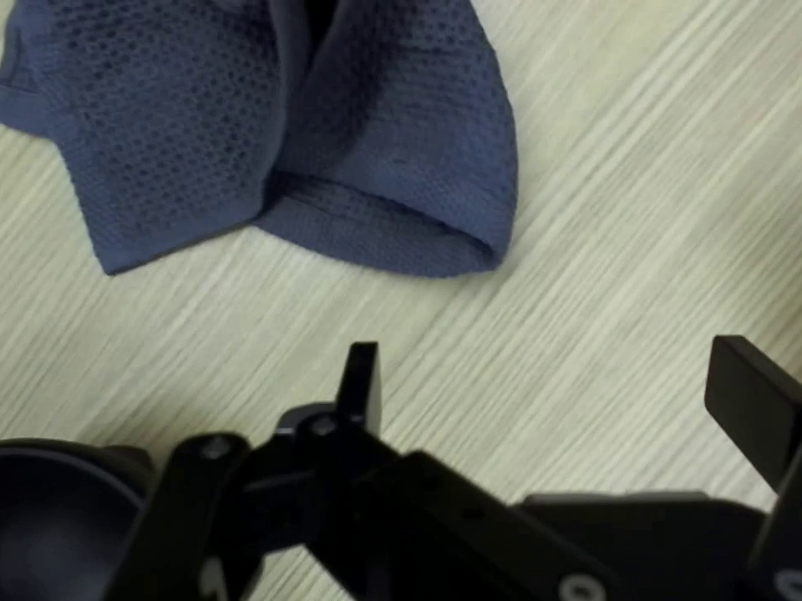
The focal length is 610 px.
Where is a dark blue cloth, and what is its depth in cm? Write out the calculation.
Position in the image: (391, 166)
Edges: (46, 138), (515, 138)
Span in pixels = 515 - 46 = 469 px
Real span: about 19.3 cm
Distance from the camera = focal length * real span / span in pixels = 610 * 19.3 / 469 = 25.1 cm
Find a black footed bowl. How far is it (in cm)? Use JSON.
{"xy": [16, 527], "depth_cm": 24.1}
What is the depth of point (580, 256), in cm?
25.7
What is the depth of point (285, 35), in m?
0.18
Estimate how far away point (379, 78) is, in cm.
23.4
